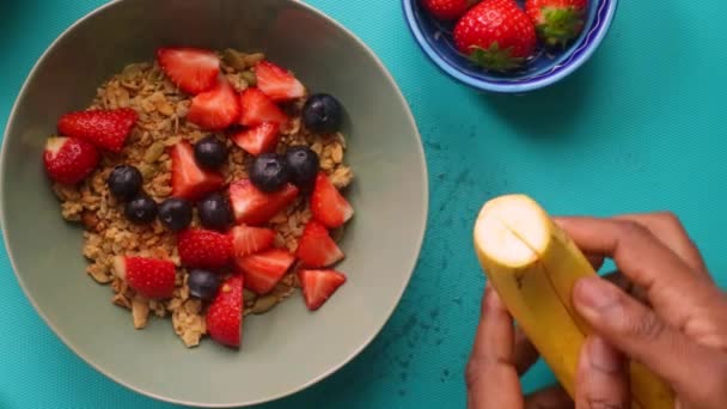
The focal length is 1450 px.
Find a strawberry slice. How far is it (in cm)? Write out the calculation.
Location: (99, 127)
Opposite edges: (59, 126), (132, 127)
Span in pixels = √((132 - 59)² + (127 - 126)²) = 73 px
Physical span ≈ 2.9 cm
Distance from the camera = focal length × physical span / span in pixels = 1450 × 2.9 / 73 = 57.6 cm
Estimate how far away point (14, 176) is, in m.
0.563
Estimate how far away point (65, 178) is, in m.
0.576
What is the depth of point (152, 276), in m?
0.576
